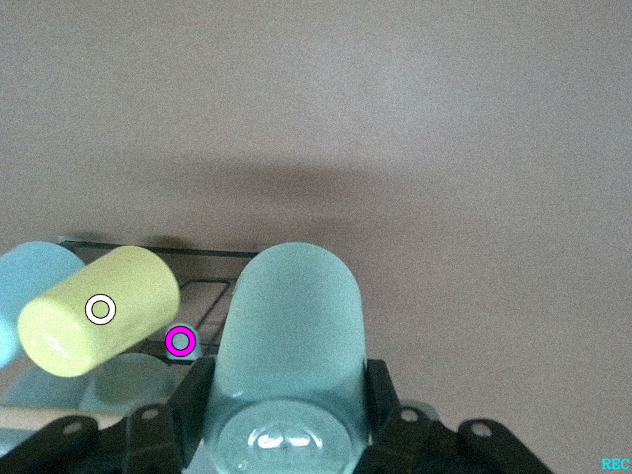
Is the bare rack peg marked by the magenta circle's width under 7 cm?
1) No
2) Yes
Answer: 2)
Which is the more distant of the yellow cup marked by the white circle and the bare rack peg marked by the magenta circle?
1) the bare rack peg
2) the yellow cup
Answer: 1)
